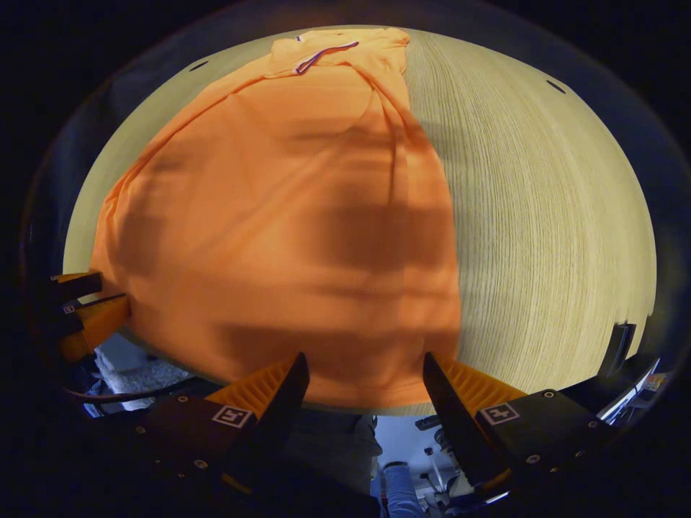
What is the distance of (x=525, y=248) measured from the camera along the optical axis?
13.6cm

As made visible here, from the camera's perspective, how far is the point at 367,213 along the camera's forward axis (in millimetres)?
147

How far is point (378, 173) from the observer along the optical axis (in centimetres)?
15.2

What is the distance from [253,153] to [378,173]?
10.4cm

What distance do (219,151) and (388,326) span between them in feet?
0.70

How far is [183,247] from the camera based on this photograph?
0.499 ft

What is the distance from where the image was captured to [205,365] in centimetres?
14.0

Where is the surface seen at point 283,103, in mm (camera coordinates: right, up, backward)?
(-63, 172, -170)

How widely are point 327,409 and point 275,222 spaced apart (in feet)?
0.51

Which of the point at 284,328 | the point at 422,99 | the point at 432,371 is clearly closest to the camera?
the point at 432,371

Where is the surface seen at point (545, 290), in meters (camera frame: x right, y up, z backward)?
(0.157, -0.027, -0.129)

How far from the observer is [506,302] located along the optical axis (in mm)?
131

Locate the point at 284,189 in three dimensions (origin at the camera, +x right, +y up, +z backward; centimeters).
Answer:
(-4.4, 5.6, -15.4)

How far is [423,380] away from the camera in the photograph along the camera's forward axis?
0.417 feet

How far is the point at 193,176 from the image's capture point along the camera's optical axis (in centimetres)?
16.1

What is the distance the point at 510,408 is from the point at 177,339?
22.3 cm

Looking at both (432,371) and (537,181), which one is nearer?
(432,371)

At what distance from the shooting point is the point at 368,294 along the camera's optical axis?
138 millimetres

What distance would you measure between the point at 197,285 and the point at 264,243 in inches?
2.69

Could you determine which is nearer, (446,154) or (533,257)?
(533,257)

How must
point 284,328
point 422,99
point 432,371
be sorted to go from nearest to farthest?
point 432,371
point 284,328
point 422,99

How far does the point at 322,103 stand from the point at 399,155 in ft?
0.32
